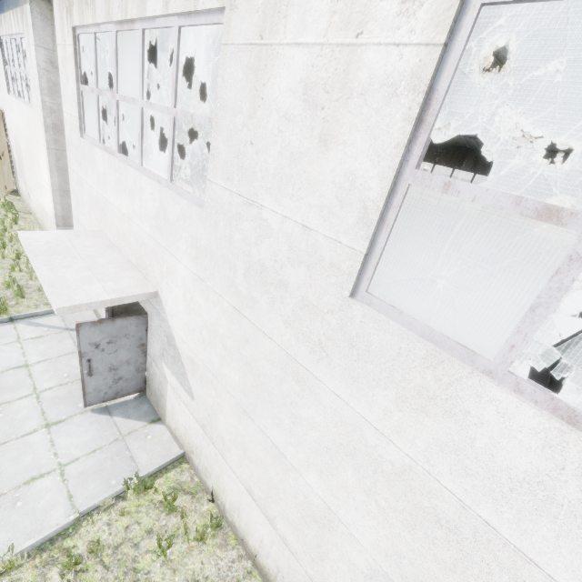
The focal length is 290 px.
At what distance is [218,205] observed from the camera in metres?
3.61

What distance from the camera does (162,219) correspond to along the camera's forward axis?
4734mm

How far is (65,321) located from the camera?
330 inches

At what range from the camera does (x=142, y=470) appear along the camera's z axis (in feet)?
17.9

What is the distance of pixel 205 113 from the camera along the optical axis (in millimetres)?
9859

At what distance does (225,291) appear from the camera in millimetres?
3844

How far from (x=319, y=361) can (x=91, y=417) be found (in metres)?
5.82

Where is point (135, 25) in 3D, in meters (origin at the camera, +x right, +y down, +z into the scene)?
(-2.32, -3.98, 4.36)

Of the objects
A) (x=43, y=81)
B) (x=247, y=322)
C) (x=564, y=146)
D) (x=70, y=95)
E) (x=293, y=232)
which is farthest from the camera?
(x=564, y=146)

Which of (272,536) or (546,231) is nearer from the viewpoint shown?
(272,536)

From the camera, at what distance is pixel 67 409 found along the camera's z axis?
20.1 ft

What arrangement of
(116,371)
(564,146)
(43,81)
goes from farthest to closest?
(564,146) → (43,81) → (116,371)

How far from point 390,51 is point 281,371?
2.99 m

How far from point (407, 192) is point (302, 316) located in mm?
1484

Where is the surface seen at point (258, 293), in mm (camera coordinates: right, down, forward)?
(-374, 26, 3373)

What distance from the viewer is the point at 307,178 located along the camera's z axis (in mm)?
2619

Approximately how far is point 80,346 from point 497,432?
6.38m

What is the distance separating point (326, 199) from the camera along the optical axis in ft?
8.29

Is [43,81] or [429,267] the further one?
[429,267]

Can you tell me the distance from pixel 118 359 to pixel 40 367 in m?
2.48

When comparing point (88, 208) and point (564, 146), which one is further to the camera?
point (564, 146)

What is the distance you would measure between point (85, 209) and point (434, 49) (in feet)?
28.3

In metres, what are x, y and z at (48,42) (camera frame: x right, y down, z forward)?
(-7.12, -7.30, 8.55)
